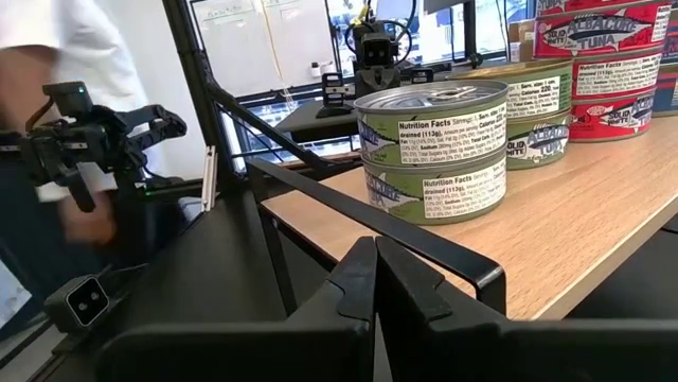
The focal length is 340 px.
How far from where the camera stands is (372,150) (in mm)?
189

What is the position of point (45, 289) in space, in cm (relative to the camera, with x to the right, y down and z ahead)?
(-169.9, 54.7, 193.7)

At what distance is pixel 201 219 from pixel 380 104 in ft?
1.73

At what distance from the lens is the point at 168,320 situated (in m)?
0.38

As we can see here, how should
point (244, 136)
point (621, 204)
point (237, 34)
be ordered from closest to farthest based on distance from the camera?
point (621, 204) < point (244, 136) < point (237, 34)

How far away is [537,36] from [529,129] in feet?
0.31

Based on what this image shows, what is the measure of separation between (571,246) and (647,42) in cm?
17.6

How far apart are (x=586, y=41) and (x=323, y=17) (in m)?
3.01

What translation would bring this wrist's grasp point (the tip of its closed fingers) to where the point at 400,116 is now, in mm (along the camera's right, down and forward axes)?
(17, -56, 59)

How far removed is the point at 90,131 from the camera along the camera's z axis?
0.62m

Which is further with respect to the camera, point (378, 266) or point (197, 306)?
point (197, 306)

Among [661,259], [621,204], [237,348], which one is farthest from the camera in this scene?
[661,259]

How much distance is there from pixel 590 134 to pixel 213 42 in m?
3.35

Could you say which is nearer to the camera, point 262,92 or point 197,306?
point 197,306

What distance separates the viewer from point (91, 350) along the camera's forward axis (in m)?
0.36

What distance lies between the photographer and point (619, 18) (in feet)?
0.73

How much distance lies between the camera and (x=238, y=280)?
1.427ft

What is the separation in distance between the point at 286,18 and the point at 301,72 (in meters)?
0.45

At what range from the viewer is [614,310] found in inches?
11.72

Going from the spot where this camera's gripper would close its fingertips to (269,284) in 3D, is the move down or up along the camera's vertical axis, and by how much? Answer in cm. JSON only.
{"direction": "down", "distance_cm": 9.2}

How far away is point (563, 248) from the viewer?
152 millimetres

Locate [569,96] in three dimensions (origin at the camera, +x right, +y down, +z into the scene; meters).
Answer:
(0.144, -0.062, 0.219)

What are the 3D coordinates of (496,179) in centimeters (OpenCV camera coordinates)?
(8.2, -0.7, 18.6)

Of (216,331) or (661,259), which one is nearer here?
(216,331)

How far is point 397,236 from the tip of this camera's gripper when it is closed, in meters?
0.02

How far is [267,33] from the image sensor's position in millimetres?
2961

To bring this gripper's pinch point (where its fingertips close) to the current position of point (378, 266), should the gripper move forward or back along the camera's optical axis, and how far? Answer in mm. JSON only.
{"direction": "back", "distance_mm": 23}
